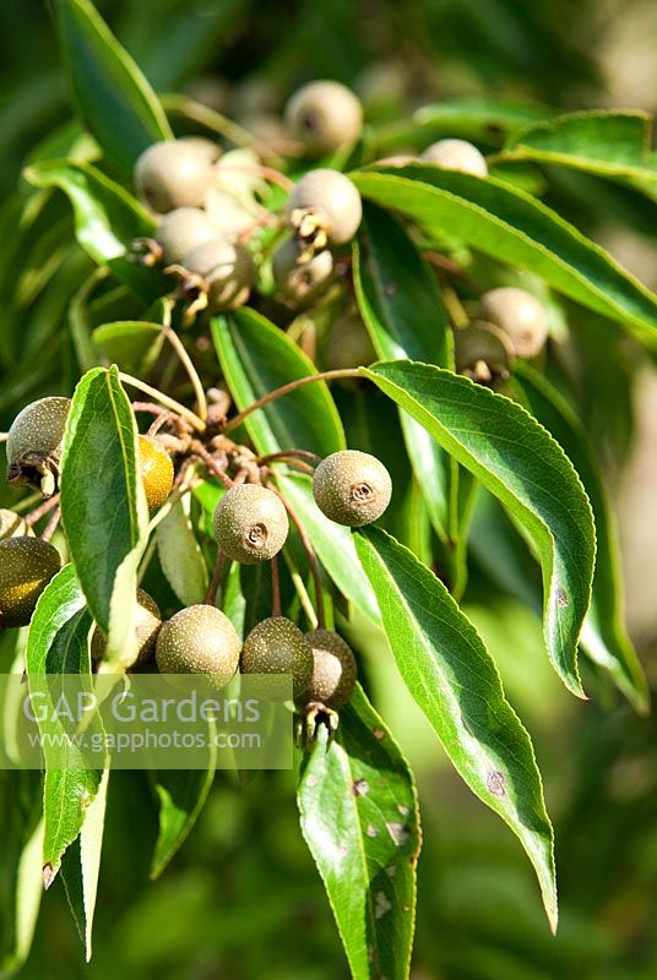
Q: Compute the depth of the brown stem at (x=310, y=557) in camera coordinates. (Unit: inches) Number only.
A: 11.6
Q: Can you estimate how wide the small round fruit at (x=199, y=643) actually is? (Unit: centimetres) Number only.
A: 1.3
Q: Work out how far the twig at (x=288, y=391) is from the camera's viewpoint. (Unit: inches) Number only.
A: 12.3
